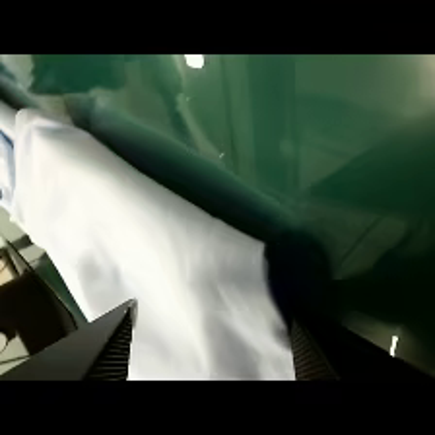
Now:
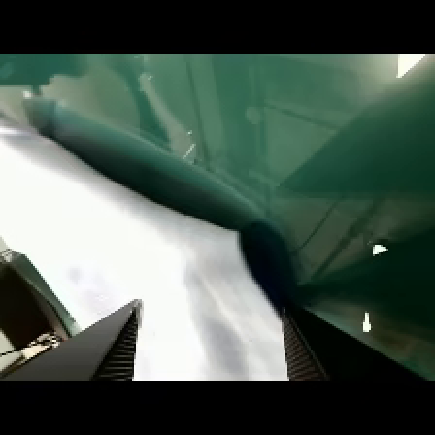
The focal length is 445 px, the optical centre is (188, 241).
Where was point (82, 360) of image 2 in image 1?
on the gripper
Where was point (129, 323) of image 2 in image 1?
on the gripper
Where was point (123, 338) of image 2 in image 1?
on the gripper
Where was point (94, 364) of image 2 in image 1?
on the gripper
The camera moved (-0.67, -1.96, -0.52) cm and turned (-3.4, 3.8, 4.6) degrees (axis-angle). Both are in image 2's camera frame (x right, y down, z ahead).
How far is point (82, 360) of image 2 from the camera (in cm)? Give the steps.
Match in image 1: it moves with the camera, so can't triangulate
Depth ≈ 11.3 cm
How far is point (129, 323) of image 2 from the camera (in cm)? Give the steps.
Match in image 1: it moves with the camera, so can't triangulate
Depth ≈ 14.7 cm
